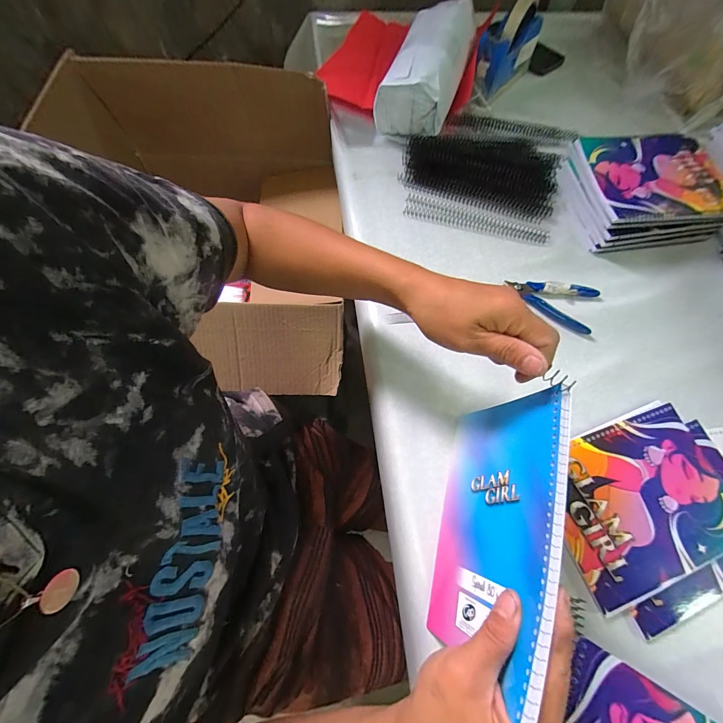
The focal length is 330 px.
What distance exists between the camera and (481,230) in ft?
1.58

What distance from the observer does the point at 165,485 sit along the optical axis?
213 millimetres

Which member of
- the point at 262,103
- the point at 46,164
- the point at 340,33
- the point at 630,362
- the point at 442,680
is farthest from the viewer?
the point at 340,33

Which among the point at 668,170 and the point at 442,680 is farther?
the point at 668,170

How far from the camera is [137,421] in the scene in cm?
20.2

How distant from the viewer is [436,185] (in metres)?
0.50

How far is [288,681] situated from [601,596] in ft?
1.08

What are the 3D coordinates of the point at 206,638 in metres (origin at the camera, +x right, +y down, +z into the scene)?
(-0.117, 0.209, 0.245)

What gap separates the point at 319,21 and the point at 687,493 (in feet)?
3.06

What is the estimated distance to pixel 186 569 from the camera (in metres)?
0.23

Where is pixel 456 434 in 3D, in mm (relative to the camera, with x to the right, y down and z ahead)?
(104, 80, 357)

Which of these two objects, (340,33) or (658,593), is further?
(340,33)

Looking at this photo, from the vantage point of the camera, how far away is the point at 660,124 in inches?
22.86

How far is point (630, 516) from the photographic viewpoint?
32.9 centimetres

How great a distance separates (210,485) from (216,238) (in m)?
0.20

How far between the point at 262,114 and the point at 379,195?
32.0 centimetres

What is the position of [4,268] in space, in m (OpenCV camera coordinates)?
(-0.150, -0.039, 0.137)

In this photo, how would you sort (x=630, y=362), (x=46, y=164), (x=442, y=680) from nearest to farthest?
1. (x=46, y=164)
2. (x=442, y=680)
3. (x=630, y=362)

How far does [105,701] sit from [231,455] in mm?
150

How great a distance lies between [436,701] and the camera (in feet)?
0.64

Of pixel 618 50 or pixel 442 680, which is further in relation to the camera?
pixel 618 50

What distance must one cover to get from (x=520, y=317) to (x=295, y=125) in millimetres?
588

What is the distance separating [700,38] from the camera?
515mm
